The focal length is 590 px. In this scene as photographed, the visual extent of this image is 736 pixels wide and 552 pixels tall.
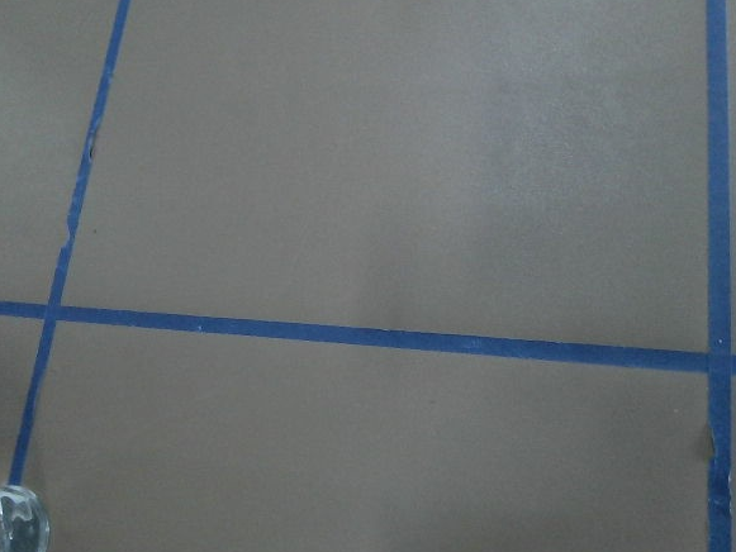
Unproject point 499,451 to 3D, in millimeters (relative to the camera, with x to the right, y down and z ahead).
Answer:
(69, 92, 303)

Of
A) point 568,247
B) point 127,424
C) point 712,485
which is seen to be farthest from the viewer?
point 127,424

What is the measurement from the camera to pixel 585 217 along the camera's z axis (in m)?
0.319

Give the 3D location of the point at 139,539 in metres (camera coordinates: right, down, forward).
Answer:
(-0.134, 0.155, 0.345)

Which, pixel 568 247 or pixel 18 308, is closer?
pixel 568 247

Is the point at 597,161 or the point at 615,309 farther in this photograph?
the point at 597,161

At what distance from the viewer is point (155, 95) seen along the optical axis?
1.374 ft

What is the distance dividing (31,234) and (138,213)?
88 millimetres

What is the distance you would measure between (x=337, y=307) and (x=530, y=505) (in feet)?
0.491

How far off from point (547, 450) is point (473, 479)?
4.1cm

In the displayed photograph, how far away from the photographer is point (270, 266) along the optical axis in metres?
0.363

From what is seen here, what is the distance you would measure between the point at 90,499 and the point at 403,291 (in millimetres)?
230

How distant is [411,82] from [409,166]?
0.184ft

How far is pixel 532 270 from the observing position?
32.0 centimetres

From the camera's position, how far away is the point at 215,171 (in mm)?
390

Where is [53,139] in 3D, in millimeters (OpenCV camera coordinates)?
(-230, -100, 435)

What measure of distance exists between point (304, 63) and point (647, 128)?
0.217 meters

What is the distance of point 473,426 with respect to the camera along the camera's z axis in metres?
0.309

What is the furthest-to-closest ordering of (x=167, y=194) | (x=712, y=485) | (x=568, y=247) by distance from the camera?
(x=167, y=194) > (x=568, y=247) > (x=712, y=485)

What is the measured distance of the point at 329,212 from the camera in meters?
0.361

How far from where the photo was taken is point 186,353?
0.365 metres

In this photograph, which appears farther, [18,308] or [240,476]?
[18,308]

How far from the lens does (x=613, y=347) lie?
300mm
